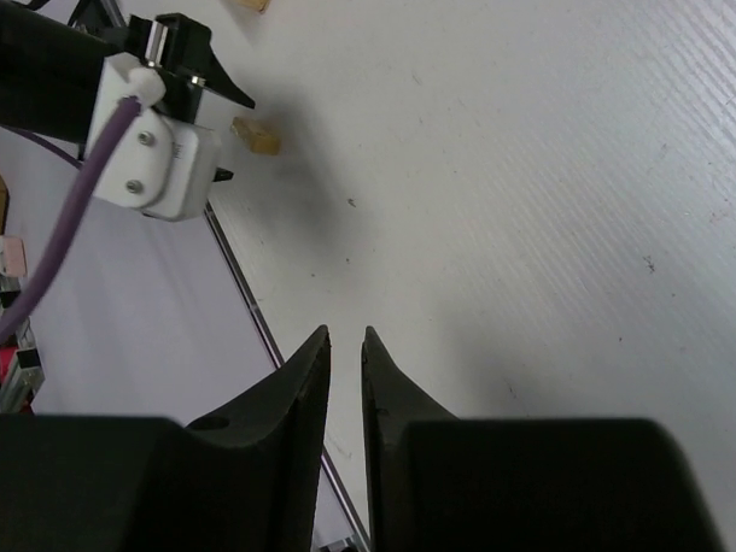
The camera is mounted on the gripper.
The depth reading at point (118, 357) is 55.0 cm.
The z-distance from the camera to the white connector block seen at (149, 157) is 18.8 cm.
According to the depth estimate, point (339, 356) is 33.2 cm from the camera.
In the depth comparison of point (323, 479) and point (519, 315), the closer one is point (519, 315).
